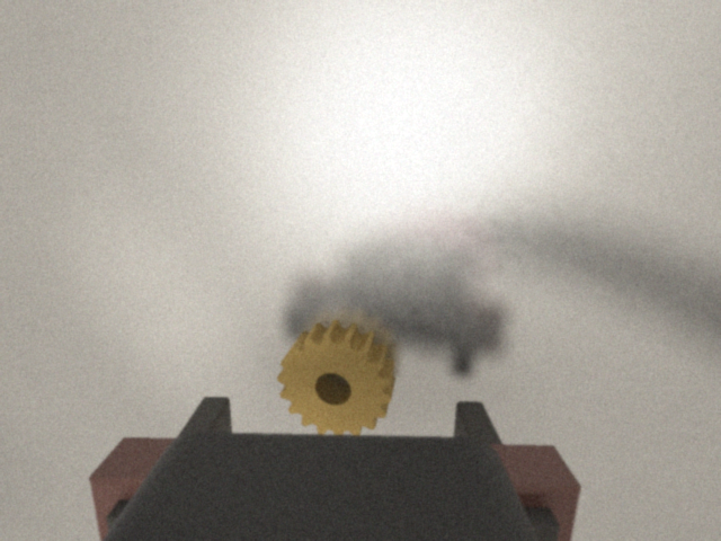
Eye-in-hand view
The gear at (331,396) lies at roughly 6.2 inches from the camera.
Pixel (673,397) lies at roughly 5.5 inches from the camera.
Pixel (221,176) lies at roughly 5.8 inches from the camera.
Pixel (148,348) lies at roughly 7.0 inches from the camera.
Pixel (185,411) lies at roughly 7.3 inches from the camera.
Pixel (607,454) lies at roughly 6.0 inches from the camera.
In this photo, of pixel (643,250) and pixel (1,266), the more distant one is pixel (1,266).
